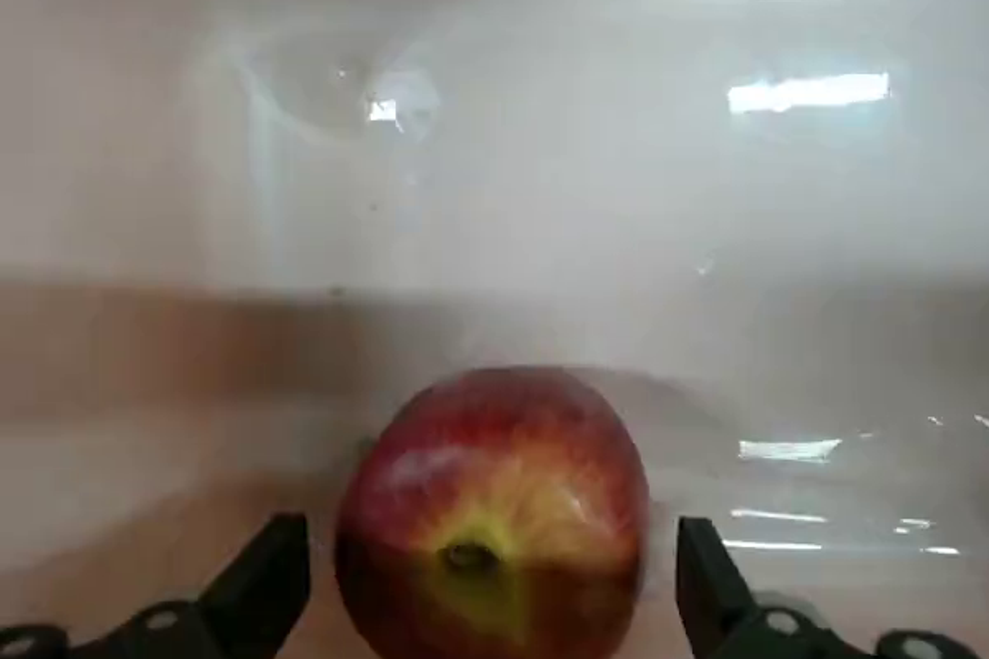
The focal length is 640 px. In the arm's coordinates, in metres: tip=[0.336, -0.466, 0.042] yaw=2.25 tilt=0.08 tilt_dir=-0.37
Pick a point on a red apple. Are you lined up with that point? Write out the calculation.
Red apple: at (495, 524)
Going straight down, the gripper lands at: (496, 527)
Error right in the image ~ 0.003 m
Error up in the image ~ 0.012 m
Image right, in the arm's axes = (cos(yaw), sin(yaw)) = (cos(2.25), sin(2.25)) = (-0.628, 0.778)
Image up, in the arm's axes = (-sin(yaw), cos(yaw)) = (-0.778, -0.628)
Move = error right * image right + error up * image up = 0.003 * (-0.628, 0.778) + 0.012 * (-0.778, -0.628) = (-0.011, -0.005) m
Goal = tip + move = (0.336, -0.466) + (-0.011, -0.005) = (0.325, -0.471) m
Distance to move = sqrt((-0.011)**2 + (-0.005)**2) = 0.012 m
Lined up (within 0.02 m)? 0.012 < 0.02, so yes
